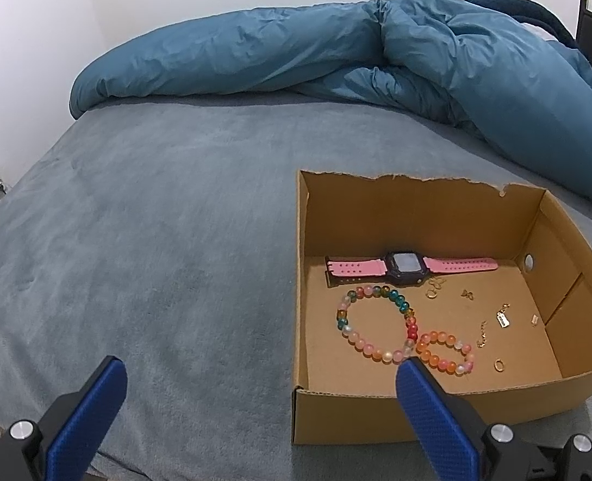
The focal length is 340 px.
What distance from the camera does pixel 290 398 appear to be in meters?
0.26

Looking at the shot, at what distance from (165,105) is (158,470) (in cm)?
78.4

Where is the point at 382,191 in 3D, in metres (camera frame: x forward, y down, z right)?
(0.328, -0.050, 0.088)

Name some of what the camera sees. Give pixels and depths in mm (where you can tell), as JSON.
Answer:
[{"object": "smaller orange-pink bead bracelet", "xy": [445, 353]}, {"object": "pink-strapped watch", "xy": [407, 267], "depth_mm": 353}, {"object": "crumpled blue duvet", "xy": [366, 51], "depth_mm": 674}, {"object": "gold ring", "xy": [499, 365]}, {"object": "bed", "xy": [149, 252], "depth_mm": 384}, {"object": "open cardboard box", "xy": [364, 419], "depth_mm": 180}]

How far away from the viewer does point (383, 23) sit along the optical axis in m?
0.62

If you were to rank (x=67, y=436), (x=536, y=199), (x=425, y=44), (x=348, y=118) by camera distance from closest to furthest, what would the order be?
(x=67, y=436)
(x=536, y=199)
(x=425, y=44)
(x=348, y=118)

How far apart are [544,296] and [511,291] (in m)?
0.04

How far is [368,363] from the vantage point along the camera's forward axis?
28.5cm

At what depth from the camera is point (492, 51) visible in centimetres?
44.8

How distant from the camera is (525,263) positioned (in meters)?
0.36

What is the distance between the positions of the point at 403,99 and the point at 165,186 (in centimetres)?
53.9

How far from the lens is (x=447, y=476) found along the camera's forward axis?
0.216ft

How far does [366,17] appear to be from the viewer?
62.1 centimetres

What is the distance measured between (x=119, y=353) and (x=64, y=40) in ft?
6.38

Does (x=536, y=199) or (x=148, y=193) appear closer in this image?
(x=536, y=199)

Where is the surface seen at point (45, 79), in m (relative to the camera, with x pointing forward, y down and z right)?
(1.218, -0.885, -1.248)

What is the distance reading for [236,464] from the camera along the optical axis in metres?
0.22

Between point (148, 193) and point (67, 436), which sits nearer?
point (67, 436)
